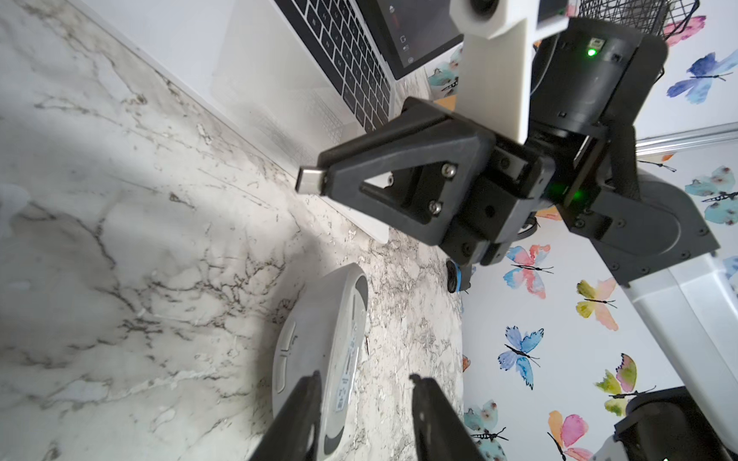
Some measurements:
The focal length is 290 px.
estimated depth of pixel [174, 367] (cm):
12
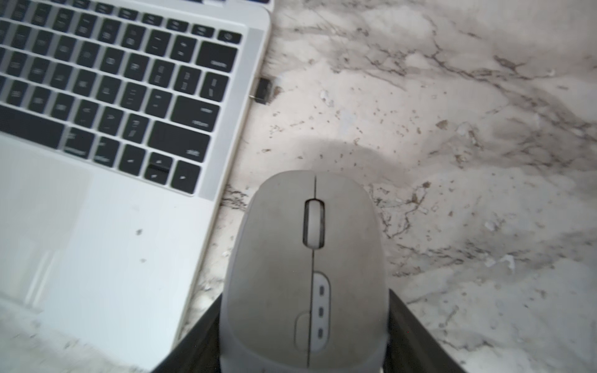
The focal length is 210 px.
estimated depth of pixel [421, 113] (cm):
13
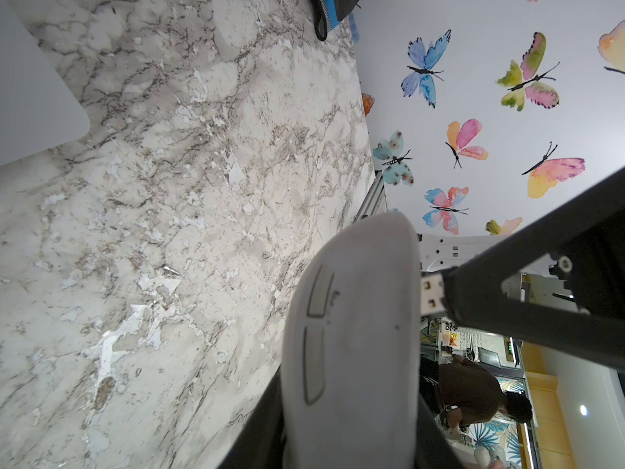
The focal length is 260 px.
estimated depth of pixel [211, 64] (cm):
25
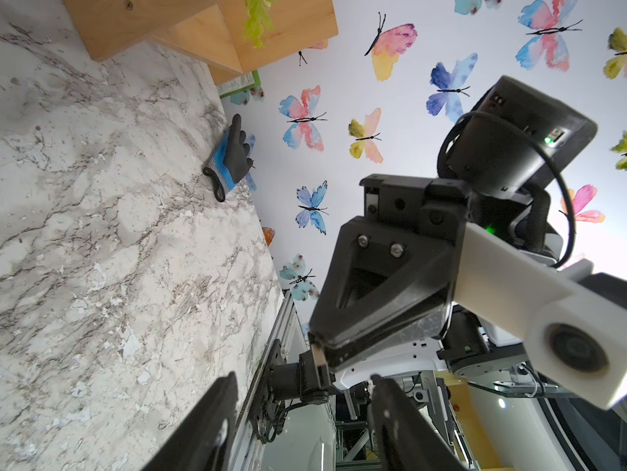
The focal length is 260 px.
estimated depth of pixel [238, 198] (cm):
62
